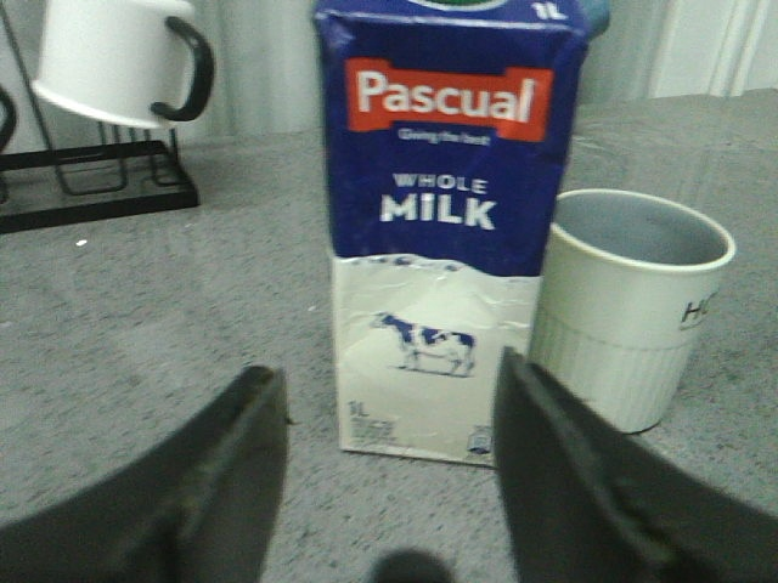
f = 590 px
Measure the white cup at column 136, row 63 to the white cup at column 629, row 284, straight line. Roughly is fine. 31 cm
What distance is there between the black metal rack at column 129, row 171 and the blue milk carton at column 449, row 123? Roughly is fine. 41 cm
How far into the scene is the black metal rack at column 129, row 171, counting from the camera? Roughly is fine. 51 cm
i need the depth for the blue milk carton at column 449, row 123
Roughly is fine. 17 cm
